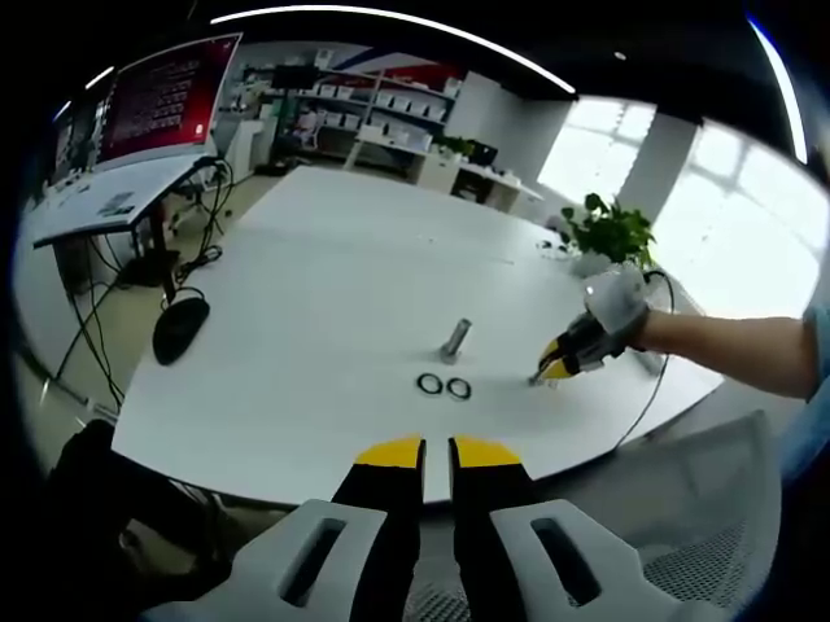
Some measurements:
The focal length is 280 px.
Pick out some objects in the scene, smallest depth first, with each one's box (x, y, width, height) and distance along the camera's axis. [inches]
metal bolt: [440, 319, 32, 45], 15.3 in
white desk: [113, 168, 605, 336], 15.8 in
green potted plant: [560, 193, 94, 84], 33.3 in
green potted plant: [432, 135, 41, 22], 117.6 in
white desk: [344, 132, 199, 81], 126.6 in
black monitor: [468, 140, 30, 26], 132.7 in

